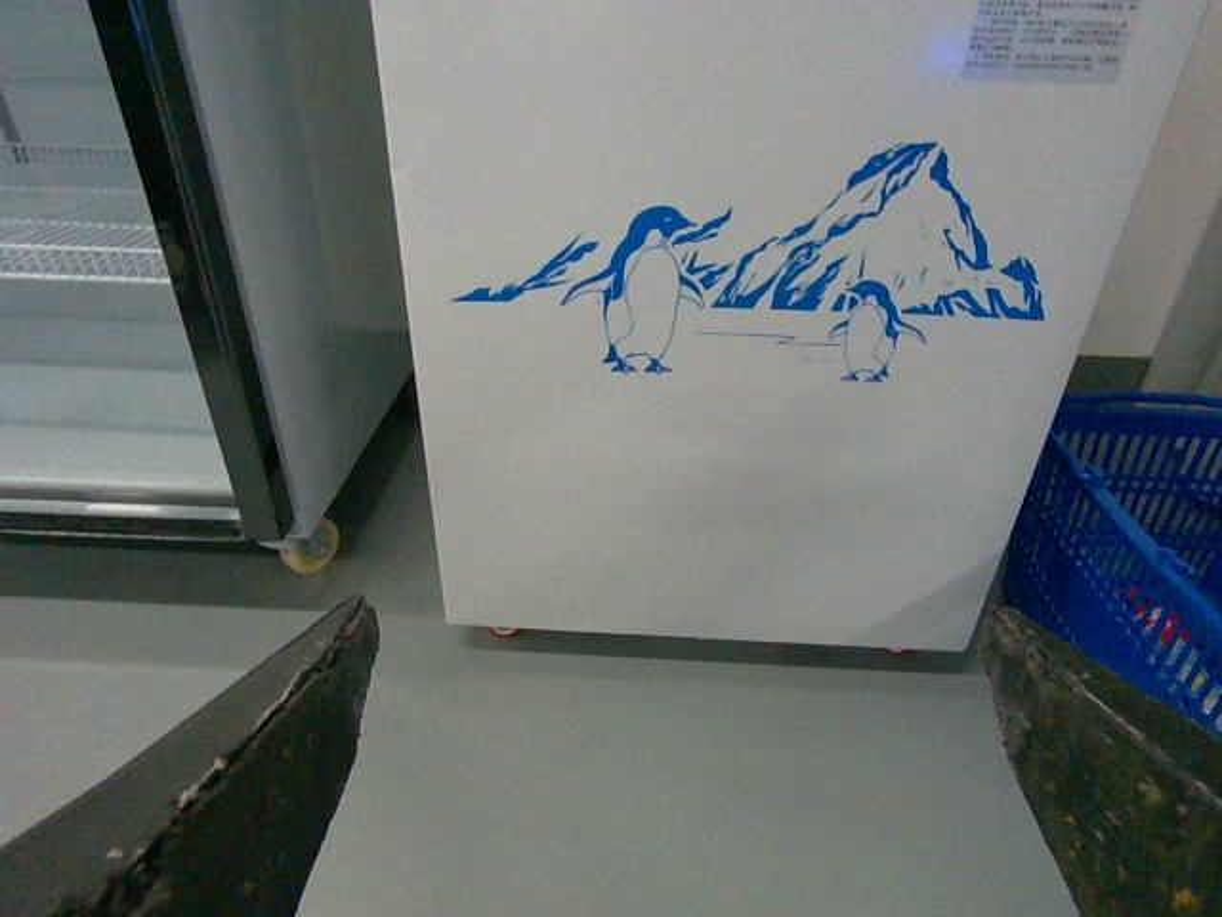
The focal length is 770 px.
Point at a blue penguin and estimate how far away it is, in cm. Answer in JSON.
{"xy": [871, 329], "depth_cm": 55.0}
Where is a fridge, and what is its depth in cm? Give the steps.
Location: (757, 262)
Opposite edges: (413, 324), (1085, 324)
Apparent size = 1085 - 413 = 672 px
Real size ≈ 48.8 cm
Distance from the camera = focal length * real size / apparent size = 770 * 48.8 / 672 = 55.9 cm
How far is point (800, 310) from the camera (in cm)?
54.7
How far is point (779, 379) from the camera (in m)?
0.574
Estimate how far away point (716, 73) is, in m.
0.479
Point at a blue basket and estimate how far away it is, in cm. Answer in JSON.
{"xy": [1093, 558], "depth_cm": 68.0}
